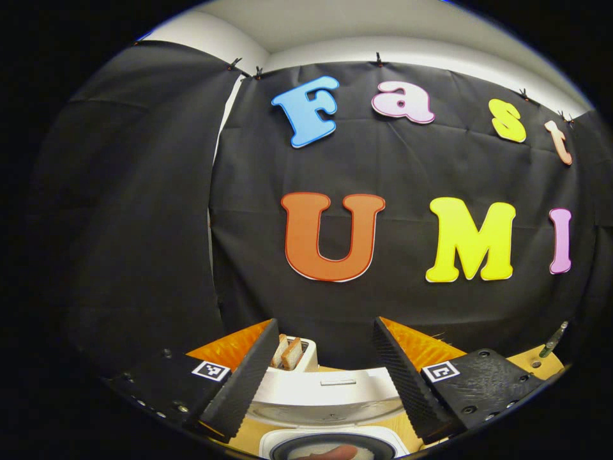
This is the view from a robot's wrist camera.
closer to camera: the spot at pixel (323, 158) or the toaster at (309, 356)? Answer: toaster at (309, 356)
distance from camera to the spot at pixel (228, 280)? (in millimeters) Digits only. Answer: 685
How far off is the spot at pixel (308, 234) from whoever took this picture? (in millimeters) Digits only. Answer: 608
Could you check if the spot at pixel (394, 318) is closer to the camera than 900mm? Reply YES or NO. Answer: YES.
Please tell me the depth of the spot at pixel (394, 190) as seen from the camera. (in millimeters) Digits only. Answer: 537
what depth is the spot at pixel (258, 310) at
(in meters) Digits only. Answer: 0.655
